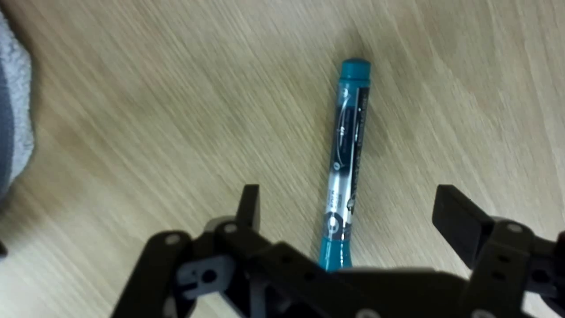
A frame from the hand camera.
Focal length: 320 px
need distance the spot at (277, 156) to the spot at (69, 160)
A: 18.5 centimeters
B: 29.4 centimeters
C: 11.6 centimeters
C
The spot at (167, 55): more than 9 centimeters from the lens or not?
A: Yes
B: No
A
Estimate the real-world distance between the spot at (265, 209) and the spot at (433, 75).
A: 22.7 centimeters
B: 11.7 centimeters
B
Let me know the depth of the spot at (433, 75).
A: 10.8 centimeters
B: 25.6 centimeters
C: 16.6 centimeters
C
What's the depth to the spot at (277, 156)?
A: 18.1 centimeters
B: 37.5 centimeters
A
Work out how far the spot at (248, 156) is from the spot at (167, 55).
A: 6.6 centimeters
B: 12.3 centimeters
A
